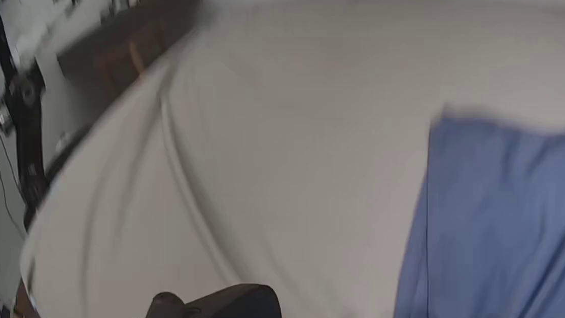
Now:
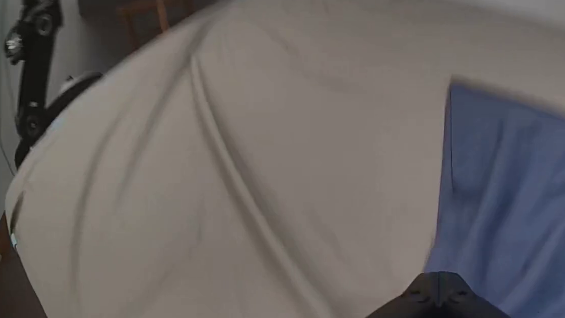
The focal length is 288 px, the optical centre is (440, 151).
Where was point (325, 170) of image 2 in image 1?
[279, 199]
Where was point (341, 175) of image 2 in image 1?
[293, 202]
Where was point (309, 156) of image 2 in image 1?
[265, 187]
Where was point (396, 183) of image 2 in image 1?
[343, 203]
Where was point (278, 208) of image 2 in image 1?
[240, 242]
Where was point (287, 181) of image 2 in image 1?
[247, 215]
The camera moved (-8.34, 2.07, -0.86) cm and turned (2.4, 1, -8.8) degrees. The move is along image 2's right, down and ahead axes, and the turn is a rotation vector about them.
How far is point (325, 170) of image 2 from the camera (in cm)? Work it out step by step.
Same point in image 1: (279, 199)
Lens distortion: too large to triangulate
Depth ≈ 34.4 cm
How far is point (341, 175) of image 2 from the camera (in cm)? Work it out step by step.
Same point in image 1: (293, 202)
Lens distortion: too large to triangulate
Depth ≈ 34.3 cm
